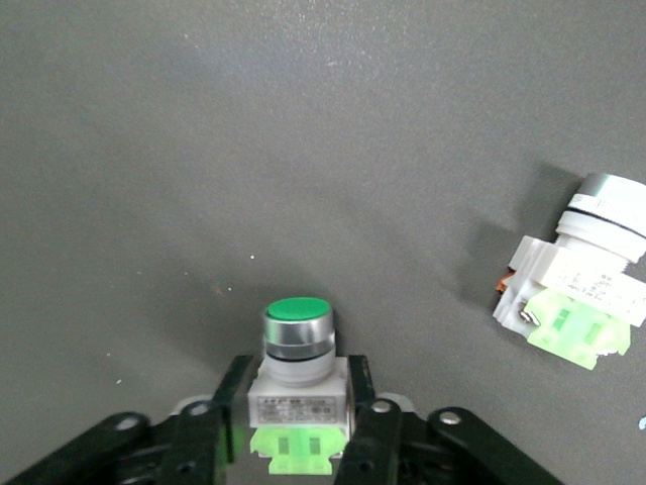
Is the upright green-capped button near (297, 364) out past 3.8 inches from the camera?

yes

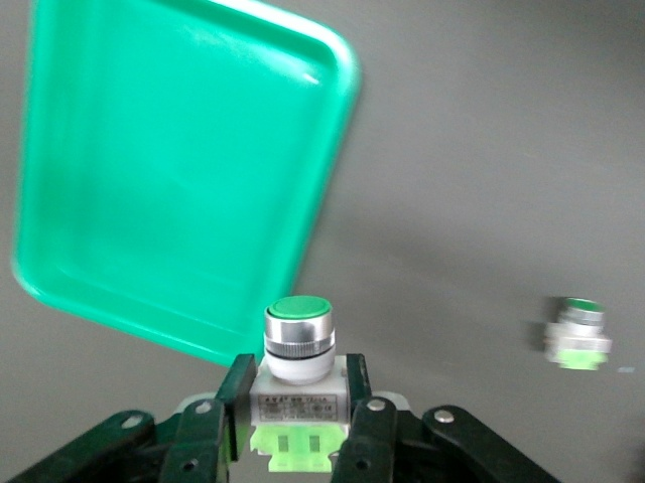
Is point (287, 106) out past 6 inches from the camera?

yes

